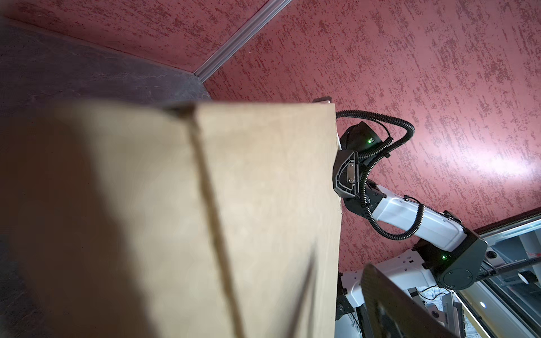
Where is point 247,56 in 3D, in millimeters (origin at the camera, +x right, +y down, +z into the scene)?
(-75, -381, 699)

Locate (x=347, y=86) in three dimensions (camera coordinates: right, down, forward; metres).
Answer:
(0.274, -0.263, 0.658)

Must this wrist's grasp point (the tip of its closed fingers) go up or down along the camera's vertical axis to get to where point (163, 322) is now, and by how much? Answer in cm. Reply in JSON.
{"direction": "up", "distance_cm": 1.7}

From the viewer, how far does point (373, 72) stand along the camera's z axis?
0.632 meters

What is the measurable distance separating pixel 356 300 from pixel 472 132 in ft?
2.054

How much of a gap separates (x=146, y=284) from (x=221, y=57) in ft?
2.565

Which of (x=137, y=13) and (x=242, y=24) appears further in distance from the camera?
(x=242, y=24)

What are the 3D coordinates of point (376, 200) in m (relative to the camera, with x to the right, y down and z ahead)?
(0.208, 0.060, 0.366)

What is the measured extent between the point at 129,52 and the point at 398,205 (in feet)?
2.224

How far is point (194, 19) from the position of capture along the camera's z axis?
1.602 feet

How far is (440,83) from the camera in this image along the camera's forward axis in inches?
23.63

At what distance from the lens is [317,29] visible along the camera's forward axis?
634 millimetres

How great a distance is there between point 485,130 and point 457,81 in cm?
17.7

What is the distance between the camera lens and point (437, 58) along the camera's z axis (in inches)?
23.11

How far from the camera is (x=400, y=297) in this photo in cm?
6.9

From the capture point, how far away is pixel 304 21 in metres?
0.636

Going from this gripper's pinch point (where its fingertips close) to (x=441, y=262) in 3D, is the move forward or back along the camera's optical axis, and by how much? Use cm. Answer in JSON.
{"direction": "forward", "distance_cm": 30.5}

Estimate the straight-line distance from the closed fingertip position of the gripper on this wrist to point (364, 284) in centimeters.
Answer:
4.5

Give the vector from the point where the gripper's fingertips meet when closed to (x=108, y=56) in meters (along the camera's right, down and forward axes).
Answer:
(-0.315, -0.257, 0.283)

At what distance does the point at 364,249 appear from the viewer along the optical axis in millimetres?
796

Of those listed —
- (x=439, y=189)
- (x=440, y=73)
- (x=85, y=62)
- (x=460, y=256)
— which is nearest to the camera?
(x=85, y=62)

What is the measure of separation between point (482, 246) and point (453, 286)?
0.097m

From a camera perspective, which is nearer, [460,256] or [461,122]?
[460,256]

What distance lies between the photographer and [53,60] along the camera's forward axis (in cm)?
28.4

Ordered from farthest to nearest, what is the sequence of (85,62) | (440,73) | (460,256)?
(440,73) → (460,256) → (85,62)

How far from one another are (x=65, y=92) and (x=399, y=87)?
0.821 m
